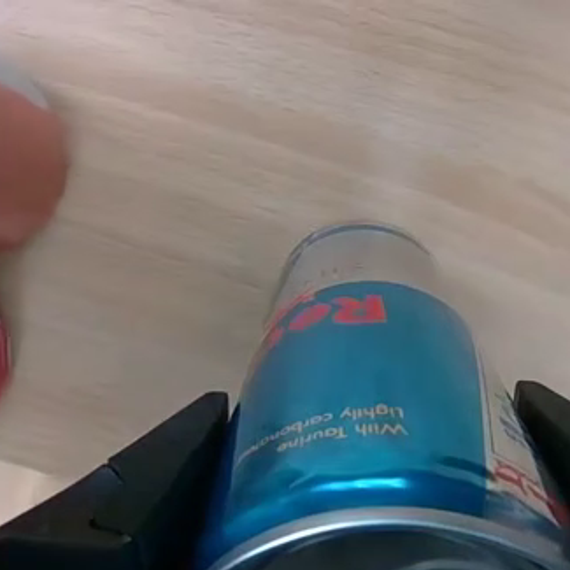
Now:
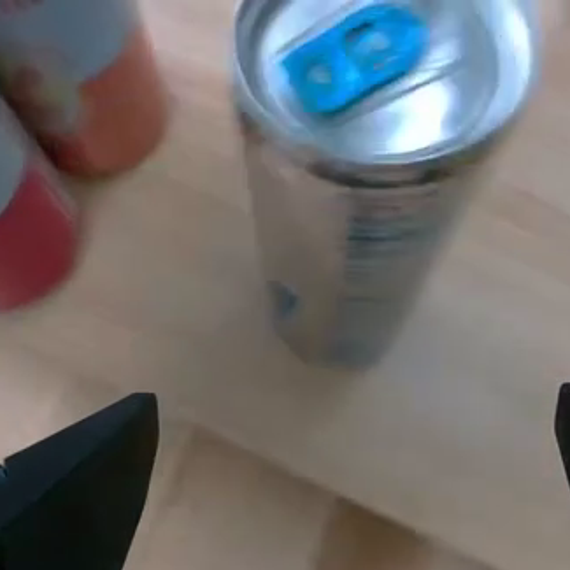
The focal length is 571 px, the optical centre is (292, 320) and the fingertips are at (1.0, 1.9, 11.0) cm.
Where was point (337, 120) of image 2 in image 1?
out of view
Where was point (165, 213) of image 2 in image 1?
[103, 276]
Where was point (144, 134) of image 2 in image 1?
[48, 187]
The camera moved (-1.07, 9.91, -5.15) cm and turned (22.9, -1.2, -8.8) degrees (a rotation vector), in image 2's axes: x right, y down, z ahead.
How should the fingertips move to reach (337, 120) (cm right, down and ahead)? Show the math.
Match in image 1: out of view, so can't triangulate
Depth by eye ~ 9.9 cm
Right of the camera = (x - centre x) * depth / focal length = (337 - 292) * 9.9 / 571 = 0.8 cm
Down from the camera = (y - centre y) * depth / focal length = (120 - 320) * 9.9 / 571 = -3.5 cm
From the fingertips = (right, down, depth) - fingertips = (0.8, -3.5, 9.9) - (1.0, 1.9, 11.0) = (-0.2, -5.4, -1.1) cm
Is that point where the fingertips would close? no
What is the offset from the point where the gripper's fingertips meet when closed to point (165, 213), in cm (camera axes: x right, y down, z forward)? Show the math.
Match in image 1: (103, 276)
Lens distortion: small
Corrected for the turn = (103, 276) rotated by (-22.9, 1.2, 8.8) degrees = (100, 480)
Disparity in y = 480 - 213 = 267 px
Pixels from centre = 480 - 320 = 160 px
Depth = (focal length * move down - pixels from centre * move ahead) / disparity = (571 * 9.91 - 160 * (-5.15)) / 267 = (5658.61 - (-824)) / 267 = 6482.61 / 267 = 24.3 cm
Right of the camera = (x - centre x) * depth / focal length = (165 - 292) * 24.3 / 571 = -5.4 cm
Down from the camera = (y - centre y) * depth / focal length = (213 - 320) * 24.3 / 571 = -4.6 cm
From the fingertips = (right, down, depth) - fingertips = (-5.4, -4.6, 24.3) - (1.0, 1.9, 11.0) = (-6.4, -6.5, 13.3) cm
Is that point where the fingertips would close? no
